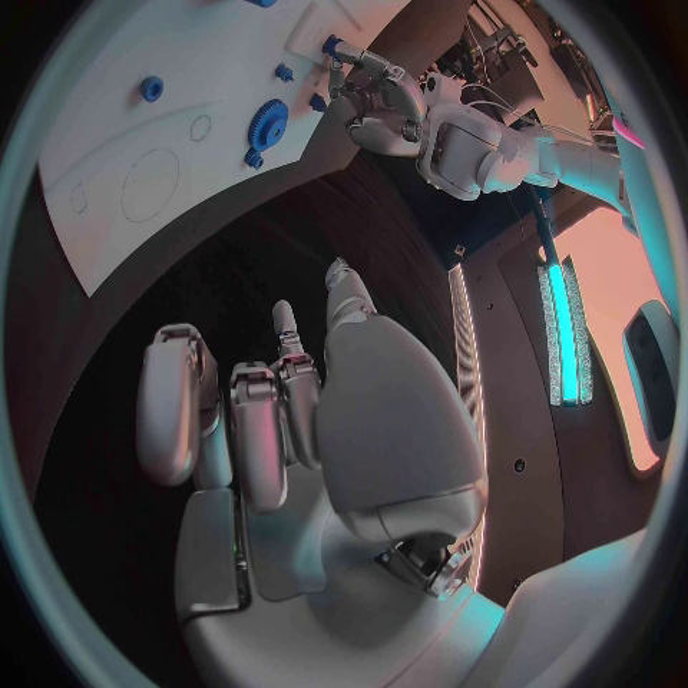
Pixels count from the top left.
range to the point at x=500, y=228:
1.95 m.
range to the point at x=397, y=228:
1.67 m.
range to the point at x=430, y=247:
2.39 m.
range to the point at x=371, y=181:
1.71 m.
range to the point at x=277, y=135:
0.19 m.
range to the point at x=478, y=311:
1.72 m.
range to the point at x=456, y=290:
2.23 m.
